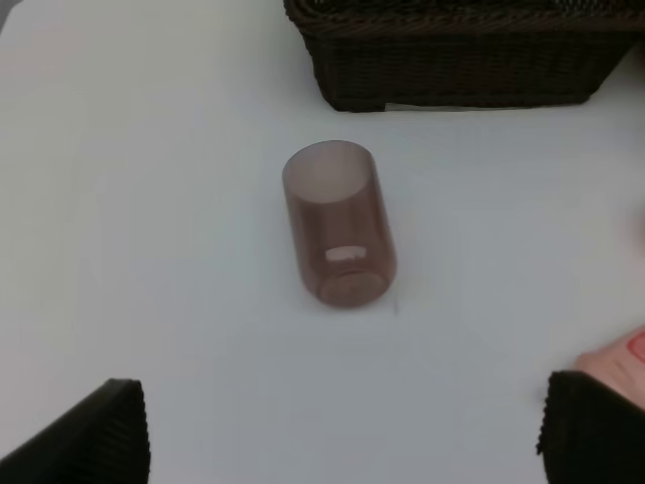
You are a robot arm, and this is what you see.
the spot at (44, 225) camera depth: 462 mm
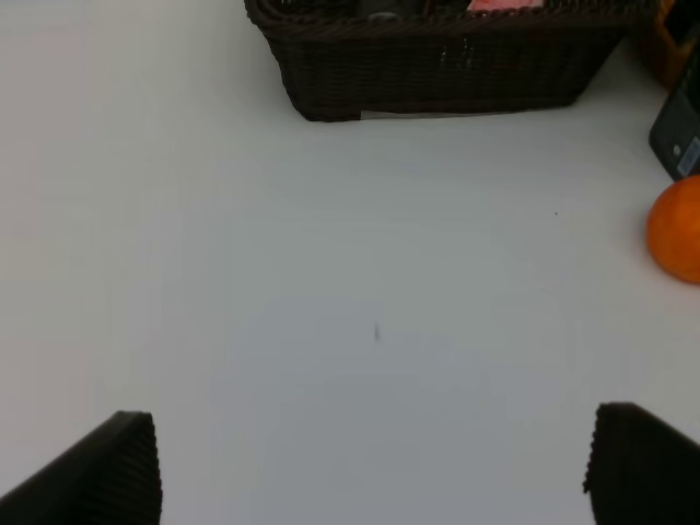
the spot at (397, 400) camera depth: 403 mm
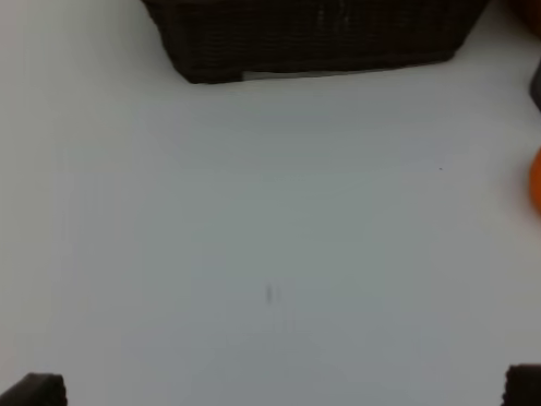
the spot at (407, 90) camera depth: 551 mm
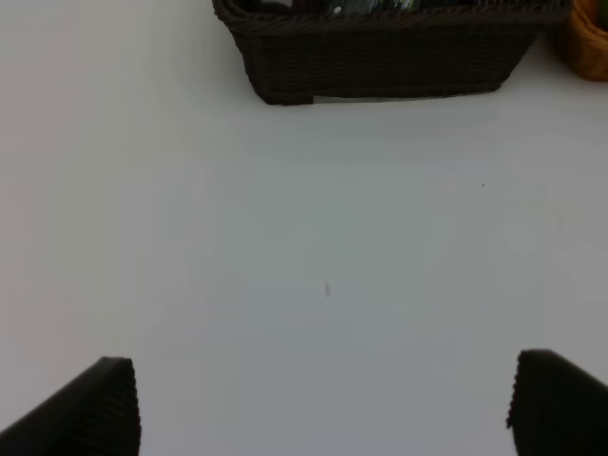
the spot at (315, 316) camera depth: 415 mm
